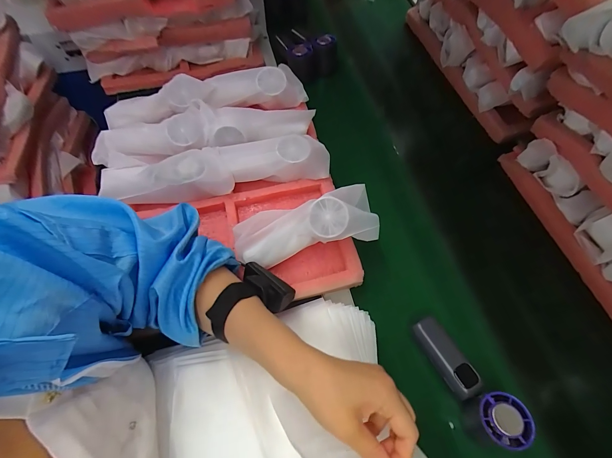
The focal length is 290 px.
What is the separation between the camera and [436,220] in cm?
63.8

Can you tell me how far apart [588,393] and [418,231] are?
1.383 feet

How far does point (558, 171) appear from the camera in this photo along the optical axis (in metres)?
0.469

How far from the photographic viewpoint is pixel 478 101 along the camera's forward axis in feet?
1.897

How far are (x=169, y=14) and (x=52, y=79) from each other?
36.9cm

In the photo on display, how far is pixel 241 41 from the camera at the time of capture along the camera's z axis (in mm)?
602

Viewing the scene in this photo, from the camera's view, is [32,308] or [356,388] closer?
[32,308]

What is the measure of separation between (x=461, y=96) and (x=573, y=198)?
0.295 m

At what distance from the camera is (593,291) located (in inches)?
16.95

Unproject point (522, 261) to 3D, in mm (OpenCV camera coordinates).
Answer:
(455, 68, 608)

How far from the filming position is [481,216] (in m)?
0.613

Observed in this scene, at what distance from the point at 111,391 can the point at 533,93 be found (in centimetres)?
70.6

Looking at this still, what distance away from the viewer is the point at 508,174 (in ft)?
1.720

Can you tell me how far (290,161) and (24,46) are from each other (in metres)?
0.650

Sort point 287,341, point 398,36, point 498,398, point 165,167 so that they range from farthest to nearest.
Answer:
point 398,36, point 165,167, point 498,398, point 287,341

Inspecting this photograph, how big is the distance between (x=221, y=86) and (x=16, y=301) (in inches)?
17.71

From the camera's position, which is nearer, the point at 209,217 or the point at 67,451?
the point at 67,451

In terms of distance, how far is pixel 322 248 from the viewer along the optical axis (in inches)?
17.00

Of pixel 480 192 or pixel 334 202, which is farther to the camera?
pixel 480 192

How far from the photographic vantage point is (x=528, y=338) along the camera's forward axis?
603 millimetres

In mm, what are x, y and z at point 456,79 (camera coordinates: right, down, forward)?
(325, -323, 624)

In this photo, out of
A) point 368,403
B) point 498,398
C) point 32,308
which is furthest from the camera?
point 498,398

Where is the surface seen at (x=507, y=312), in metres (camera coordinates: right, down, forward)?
(0.432, 0.179, 0.622)
